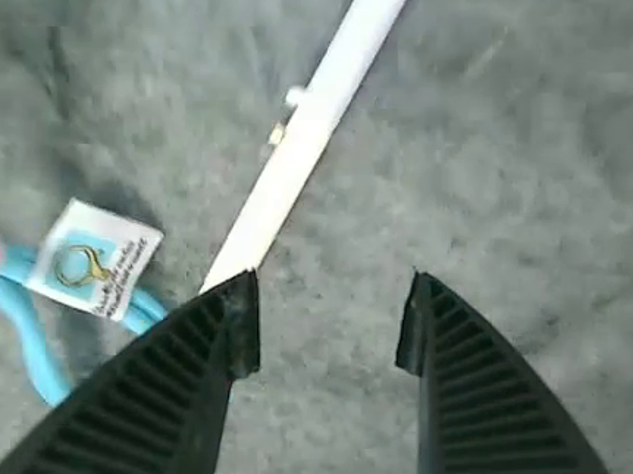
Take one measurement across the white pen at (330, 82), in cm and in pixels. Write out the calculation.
Real size ~ 1.3 cm
Edge pixels: (313, 73), (355, 96)
Size in pixels = sqrt((355 - 313)**2 + (96 - 73)**2) = 48 px
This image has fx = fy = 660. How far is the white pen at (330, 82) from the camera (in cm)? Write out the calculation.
Depth = focal length * real size / size in pixels = 660 * 1.3 / 48 = 17.9 cm
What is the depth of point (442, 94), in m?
0.187
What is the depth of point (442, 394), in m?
0.097
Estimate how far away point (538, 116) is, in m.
0.189
